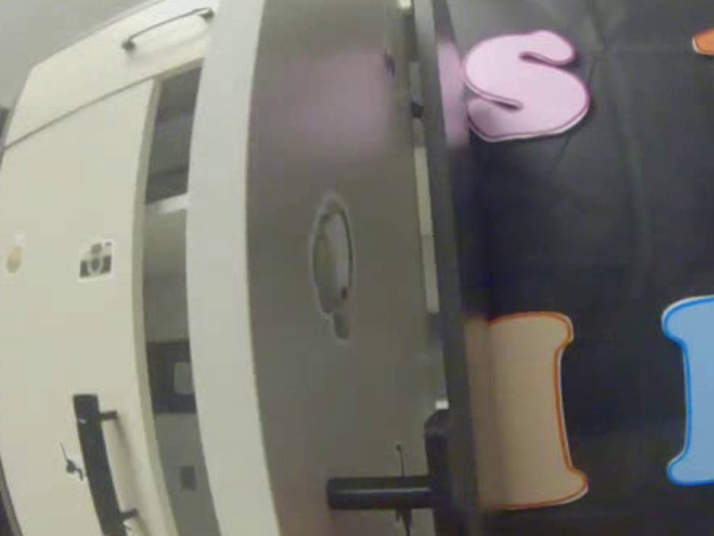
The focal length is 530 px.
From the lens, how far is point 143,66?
0.459 meters

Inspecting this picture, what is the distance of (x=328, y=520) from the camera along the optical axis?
11.4 cm

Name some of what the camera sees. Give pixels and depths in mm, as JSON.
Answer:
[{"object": "dark handle", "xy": [382, 493], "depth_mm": 112}]

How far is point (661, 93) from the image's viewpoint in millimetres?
641

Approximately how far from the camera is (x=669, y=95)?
25.05 inches

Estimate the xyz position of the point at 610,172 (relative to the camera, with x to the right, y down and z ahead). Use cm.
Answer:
(34.3, -16.6, 64.8)

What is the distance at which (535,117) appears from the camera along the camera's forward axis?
69.6cm

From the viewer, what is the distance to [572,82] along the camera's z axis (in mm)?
692

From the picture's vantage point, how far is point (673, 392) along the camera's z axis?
1.887 feet

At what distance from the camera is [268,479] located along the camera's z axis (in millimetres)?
94

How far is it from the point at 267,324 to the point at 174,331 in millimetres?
690

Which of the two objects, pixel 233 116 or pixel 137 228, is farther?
pixel 137 228

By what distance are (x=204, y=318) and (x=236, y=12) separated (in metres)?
0.090

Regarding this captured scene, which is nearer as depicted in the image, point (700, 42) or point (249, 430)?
point (249, 430)

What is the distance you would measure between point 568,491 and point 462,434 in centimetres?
63.4

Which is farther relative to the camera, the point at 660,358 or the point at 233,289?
the point at 660,358

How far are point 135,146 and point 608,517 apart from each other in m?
0.781

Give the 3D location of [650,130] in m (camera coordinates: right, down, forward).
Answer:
(0.405, -0.248, 0.637)
